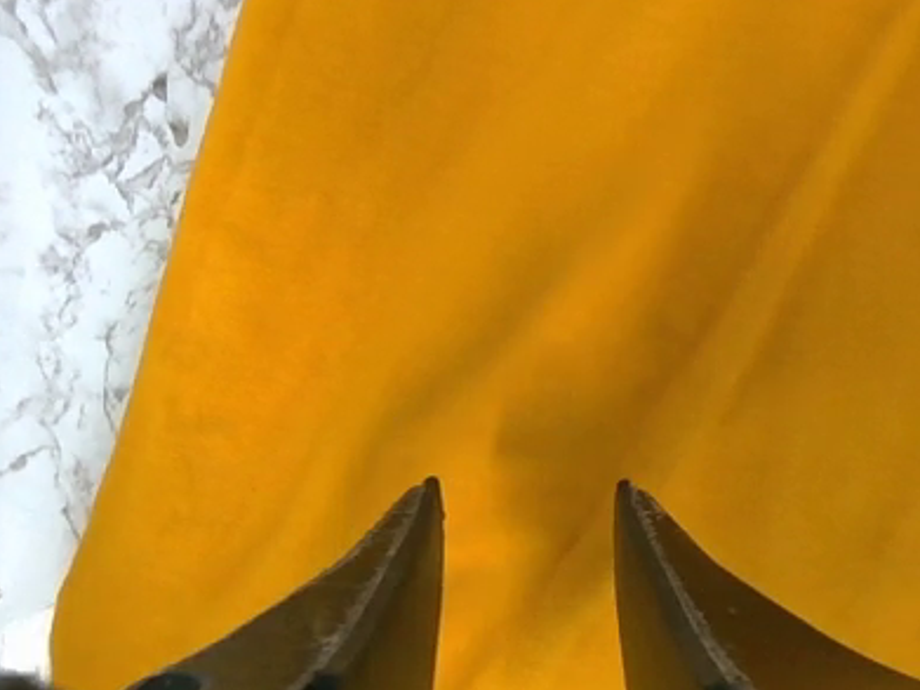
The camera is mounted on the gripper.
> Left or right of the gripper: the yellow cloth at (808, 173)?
Right.
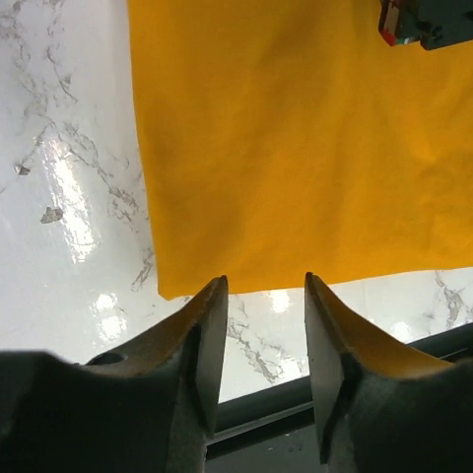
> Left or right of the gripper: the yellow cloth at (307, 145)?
Right.
